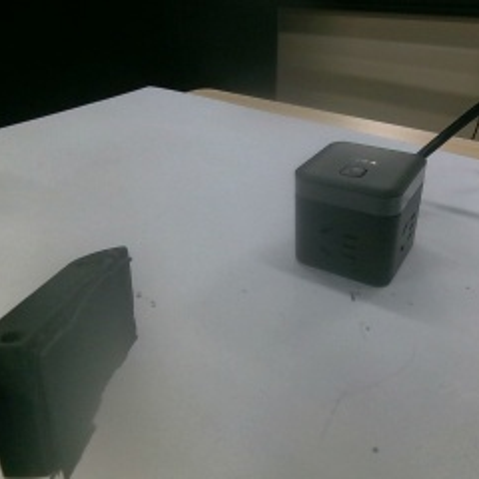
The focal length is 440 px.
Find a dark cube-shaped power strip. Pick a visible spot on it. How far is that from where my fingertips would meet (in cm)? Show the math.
Where the fingertips would meet: at (311, 264), depth ≈ 11.2 cm
Dark cube-shaped power strip: at (360, 180), depth ≈ 21.9 cm
Ahead = object depth - fingertip depth = 21.9 - 11.2 = 10.7 cm
Right of the fingertips ≈ 3.3 cm
Down from the fingertips ≈ -3.6 cm
Distance = √(ahead² + right² + down²) = √(10.7² + 3.3² + (-3.6)²) = 11.8 cm
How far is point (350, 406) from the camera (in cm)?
17.5
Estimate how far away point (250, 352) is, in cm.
20.1
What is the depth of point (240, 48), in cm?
114.1
